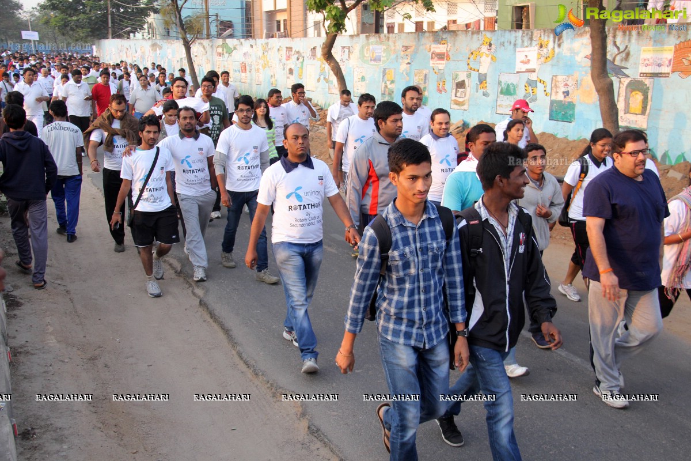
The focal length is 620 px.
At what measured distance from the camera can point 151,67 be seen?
1636 inches

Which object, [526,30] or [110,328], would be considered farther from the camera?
[526,30]

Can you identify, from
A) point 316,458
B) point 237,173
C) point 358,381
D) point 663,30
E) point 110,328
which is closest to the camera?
point 316,458

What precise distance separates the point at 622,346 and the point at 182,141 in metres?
5.11

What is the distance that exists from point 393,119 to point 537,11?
1939 cm

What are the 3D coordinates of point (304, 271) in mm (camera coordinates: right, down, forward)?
(-338, 342, 5148)

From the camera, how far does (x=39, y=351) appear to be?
5.39m

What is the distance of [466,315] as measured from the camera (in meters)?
3.39

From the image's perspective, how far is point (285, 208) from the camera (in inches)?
198

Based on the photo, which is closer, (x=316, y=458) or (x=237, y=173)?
(x=316, y=458)

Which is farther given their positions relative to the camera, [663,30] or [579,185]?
[663,30]

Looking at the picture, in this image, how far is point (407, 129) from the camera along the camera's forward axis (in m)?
8.48

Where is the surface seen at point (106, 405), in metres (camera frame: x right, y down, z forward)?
(-1.80, 1.32, 4.66)

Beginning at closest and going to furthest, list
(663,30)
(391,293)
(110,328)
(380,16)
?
(391,293)
(110,328)
(663,30)
(380,16)

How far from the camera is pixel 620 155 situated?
431 centimetres

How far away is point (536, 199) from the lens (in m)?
5.28

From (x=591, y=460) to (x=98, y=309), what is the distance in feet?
16.2

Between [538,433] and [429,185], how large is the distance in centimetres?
201

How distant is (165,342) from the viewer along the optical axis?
18.9 ft

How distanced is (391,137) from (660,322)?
299cm

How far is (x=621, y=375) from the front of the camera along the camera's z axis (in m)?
4.64

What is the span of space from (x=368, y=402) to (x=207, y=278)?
10.8 ft

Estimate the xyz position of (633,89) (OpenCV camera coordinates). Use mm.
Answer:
(5528, -2706, 11898)
